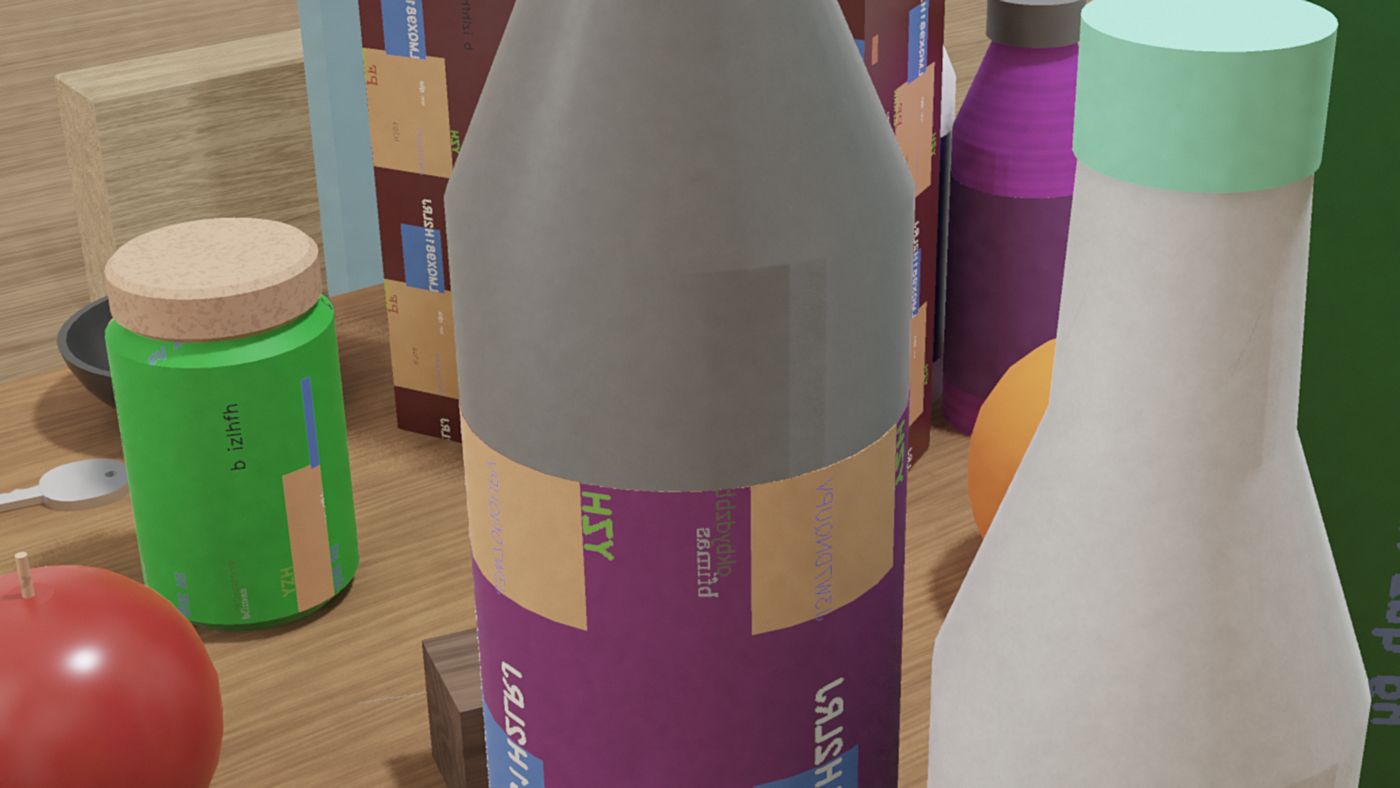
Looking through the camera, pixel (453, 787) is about 47.9 centimetres away.
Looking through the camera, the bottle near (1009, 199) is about 61.0 centimetres away.
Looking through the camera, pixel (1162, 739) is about 25.3 centimetres away.
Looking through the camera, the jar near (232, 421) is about 51.9 centimetres away.
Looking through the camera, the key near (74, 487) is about 62.3 centimetres away.
